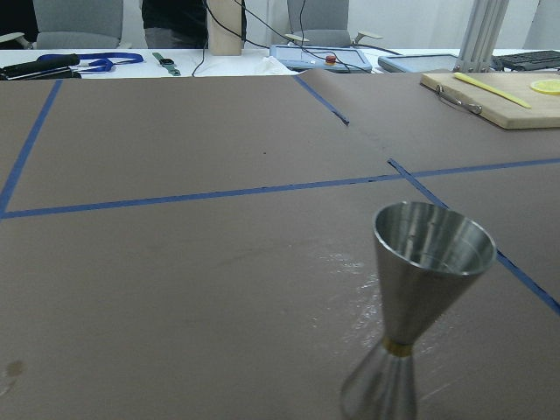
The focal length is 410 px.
[INFO] distance camera to the spot at [185, 276] (m): 0.305
[INFO] the spot at [402, 399]–the spot at [262, 370] distance (m): 0.081
[INFO] the spot at [228, 109] depth value (m): 0.602
[INFO] the spot at [402, 399] depth (m): 0.211
[INFO] the spot at [143, 53] camera distance (m): 1.251
